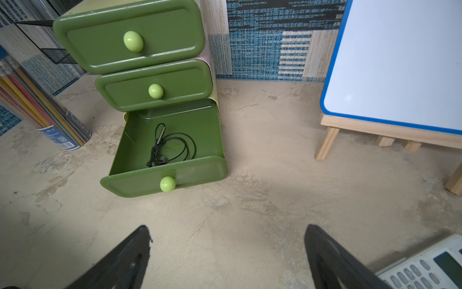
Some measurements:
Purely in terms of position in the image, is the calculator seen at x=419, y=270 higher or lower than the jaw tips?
lower
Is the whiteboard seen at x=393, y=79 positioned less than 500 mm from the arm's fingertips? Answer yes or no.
yes
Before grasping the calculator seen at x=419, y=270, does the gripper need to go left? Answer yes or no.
no
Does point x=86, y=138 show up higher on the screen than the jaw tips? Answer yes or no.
yes
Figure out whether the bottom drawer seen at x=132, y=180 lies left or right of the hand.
left
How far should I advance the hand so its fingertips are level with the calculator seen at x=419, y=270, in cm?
4.5 cm
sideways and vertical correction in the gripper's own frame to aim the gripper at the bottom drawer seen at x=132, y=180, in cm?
15.4 cm to the left; 7.6 cm down
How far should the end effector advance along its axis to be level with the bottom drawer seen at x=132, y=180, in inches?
5.6 in
